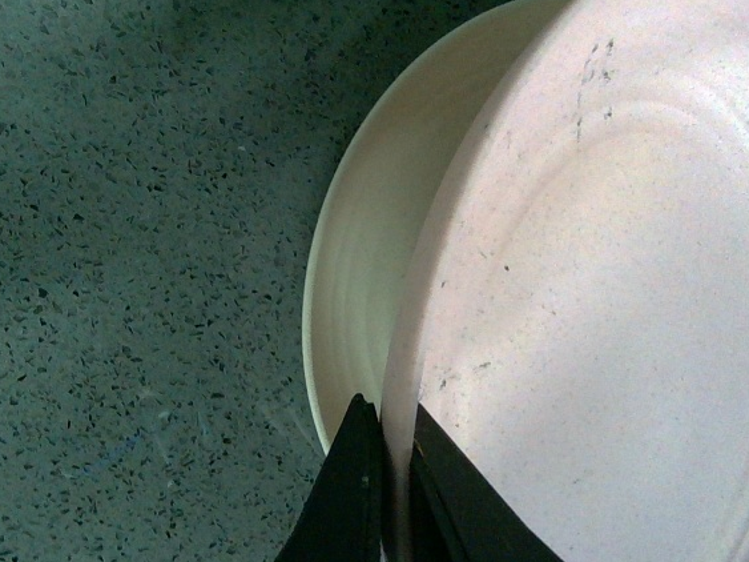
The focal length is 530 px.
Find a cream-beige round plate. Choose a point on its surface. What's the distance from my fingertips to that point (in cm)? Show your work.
Where the fingertips would meet: at (374, 412), depth ≈ 10.2 cm
Cream-beige round plate: at (350, 253), depth ≈ 16.4 cm
Forward = object depth − fingertip depth = 16.4 − 10.2 = 6.2 cm
Right of the fingertips ≈ -0.2 cm
Down from the fingertips ≈ -3.6 cm
Distance = √(forward² + right² + down²) = √(6.2² + (-0.2)² + (-3.6)²) = 7.2 cm
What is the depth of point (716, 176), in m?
0.15
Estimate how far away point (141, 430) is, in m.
0.17
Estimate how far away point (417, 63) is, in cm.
15.9
